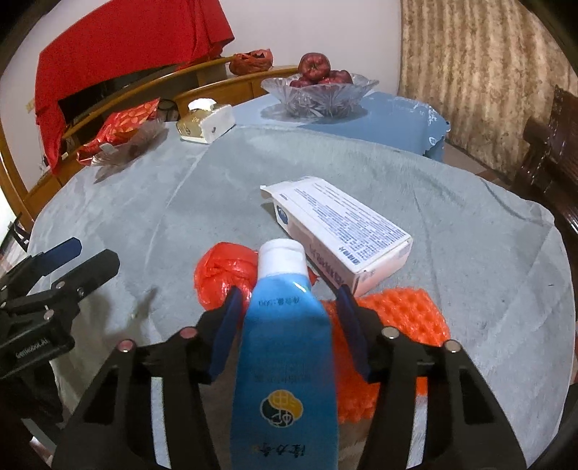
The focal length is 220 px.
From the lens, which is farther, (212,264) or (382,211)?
(382,211)

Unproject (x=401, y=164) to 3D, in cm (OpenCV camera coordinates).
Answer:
(13.3, -8.7, 23.2)

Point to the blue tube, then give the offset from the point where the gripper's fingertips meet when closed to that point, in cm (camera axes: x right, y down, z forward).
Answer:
[285,347], offset (-0.3, 0.9, -4.5)

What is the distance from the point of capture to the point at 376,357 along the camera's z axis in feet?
0.21

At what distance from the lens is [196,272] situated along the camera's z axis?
13.9cm

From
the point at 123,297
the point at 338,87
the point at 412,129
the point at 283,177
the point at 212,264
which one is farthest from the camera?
the point at 412,129

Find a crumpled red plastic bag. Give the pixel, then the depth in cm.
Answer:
[224, 275], 12.8 cm

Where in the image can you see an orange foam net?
(397,325)

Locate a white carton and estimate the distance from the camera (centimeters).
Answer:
[343, 224], 15.0 centimeters

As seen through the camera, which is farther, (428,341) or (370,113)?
(370,113)

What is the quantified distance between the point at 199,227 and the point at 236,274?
11.4cm

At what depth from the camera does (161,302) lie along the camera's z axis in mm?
160

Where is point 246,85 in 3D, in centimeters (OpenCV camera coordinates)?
(-22.5, -78.7, 94.1)

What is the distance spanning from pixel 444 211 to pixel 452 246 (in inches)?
1.79

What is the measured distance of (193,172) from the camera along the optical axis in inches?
11.92

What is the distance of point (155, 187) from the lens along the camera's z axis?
0.973ft

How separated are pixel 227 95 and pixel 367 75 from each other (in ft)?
4.55

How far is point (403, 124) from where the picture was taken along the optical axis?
403mm

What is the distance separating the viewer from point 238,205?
23.4 centimetres

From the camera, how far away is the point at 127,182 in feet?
1.11

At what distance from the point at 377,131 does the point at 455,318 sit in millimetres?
370
